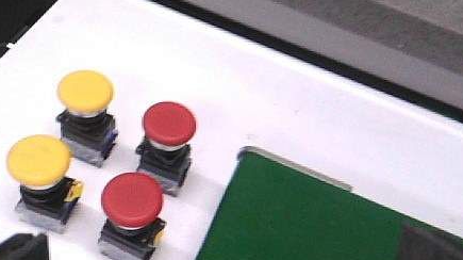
> In the camera image, which way should you move to go from the yellow button near x=38, y=160 toward the red button near x=131, y=197, right or left? Return JSON.
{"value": "right"}
> If the photo were rotated 90 degrees clockwise, would the yellow button near x=38, y=160 appear below or above the red button near x=131, y=197? Return JSON.
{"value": "above"}
